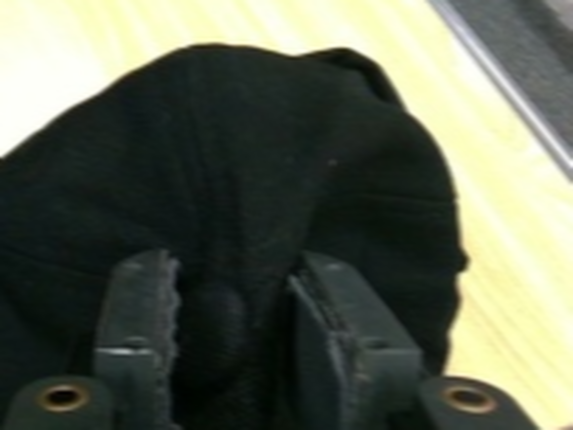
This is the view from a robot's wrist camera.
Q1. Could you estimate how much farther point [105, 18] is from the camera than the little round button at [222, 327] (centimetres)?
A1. 35.1

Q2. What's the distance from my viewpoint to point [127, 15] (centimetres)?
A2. 45.2

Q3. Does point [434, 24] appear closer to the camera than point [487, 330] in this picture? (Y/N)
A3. N.

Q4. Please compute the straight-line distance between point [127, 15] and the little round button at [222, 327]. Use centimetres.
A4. 40.8

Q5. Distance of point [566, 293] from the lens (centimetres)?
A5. 45.9

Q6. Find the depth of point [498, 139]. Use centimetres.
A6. 49.3

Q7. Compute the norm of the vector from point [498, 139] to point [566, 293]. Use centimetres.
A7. 12.2

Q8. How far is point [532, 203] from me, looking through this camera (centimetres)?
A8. 47.9

